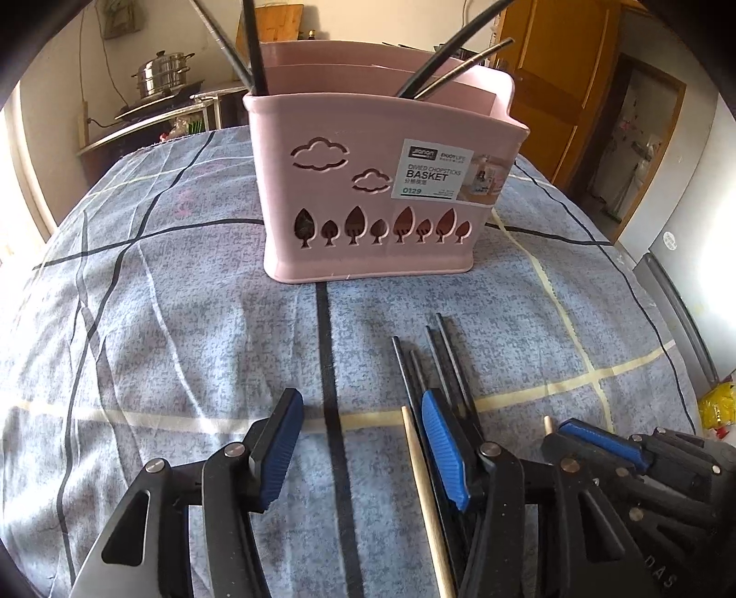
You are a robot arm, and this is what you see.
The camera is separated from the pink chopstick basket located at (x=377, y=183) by 12.9 cm.
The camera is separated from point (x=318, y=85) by 11.0 cm.
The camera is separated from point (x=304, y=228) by 14.5 cm.
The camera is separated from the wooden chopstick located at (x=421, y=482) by 10.7 cm.
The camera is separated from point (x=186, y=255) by 16.9 cm.
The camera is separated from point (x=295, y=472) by 10.5 cm.
